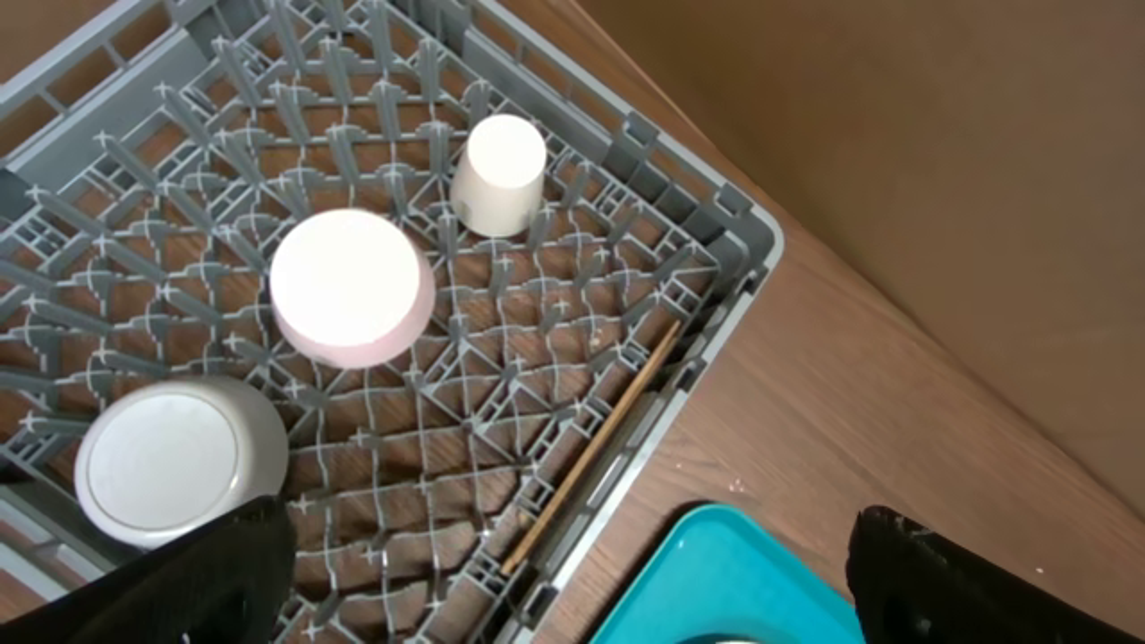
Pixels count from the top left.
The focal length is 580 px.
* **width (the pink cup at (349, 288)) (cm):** 11
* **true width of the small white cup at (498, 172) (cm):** 6
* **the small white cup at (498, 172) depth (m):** 0.42
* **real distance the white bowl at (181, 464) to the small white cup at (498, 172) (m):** 0.28
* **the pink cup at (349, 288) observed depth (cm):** 40
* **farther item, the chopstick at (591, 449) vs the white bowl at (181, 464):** chopstick
